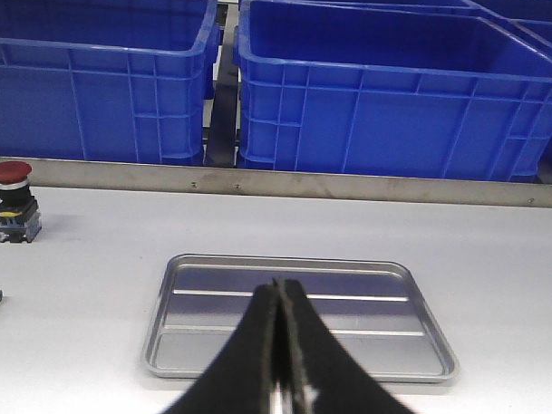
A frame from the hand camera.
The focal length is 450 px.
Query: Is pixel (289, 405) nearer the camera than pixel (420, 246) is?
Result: Yes.
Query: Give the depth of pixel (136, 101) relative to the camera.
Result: About 52.4 cm from the camera.
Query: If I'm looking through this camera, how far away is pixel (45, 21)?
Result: The camera is 75.1 cm from pixel (45, 21).
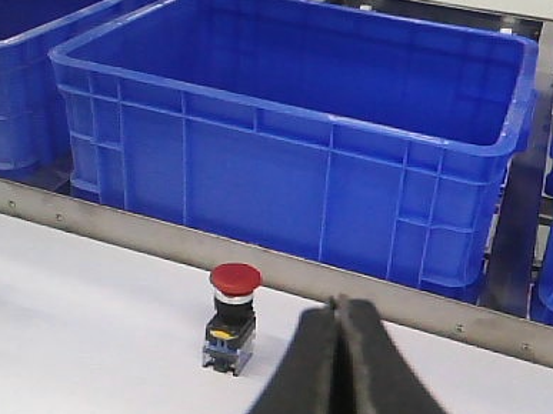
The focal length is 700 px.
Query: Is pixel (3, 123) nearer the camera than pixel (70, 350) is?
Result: No.
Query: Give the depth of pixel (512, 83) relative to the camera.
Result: About 80.5 cm from the camera.
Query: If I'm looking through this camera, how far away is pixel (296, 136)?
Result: The camera is 59.7 cm from pixel (296, 136).
